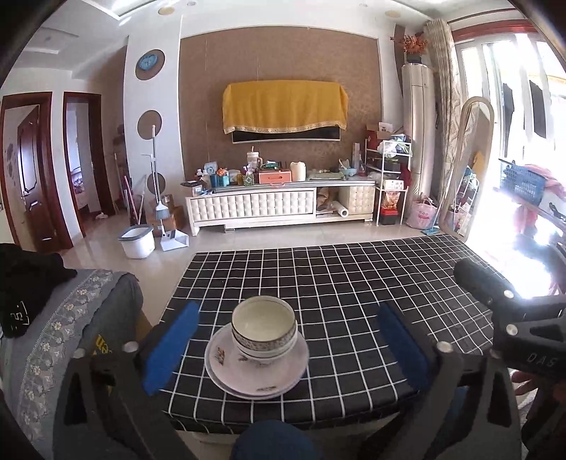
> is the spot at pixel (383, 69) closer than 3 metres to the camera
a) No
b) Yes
b
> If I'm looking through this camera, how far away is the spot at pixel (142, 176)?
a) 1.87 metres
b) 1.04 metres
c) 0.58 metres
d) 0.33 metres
a
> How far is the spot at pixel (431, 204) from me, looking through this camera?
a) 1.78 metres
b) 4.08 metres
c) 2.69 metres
a
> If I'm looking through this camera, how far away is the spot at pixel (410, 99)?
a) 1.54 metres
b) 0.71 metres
a
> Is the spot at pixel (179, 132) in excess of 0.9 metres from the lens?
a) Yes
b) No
a
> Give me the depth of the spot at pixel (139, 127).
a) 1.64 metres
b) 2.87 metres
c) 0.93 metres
a
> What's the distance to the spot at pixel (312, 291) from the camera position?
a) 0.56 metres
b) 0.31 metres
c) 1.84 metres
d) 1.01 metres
a
